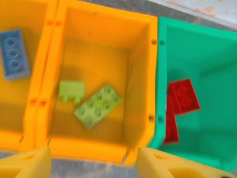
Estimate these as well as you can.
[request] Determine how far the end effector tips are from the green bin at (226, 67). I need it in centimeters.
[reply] 24.7cm
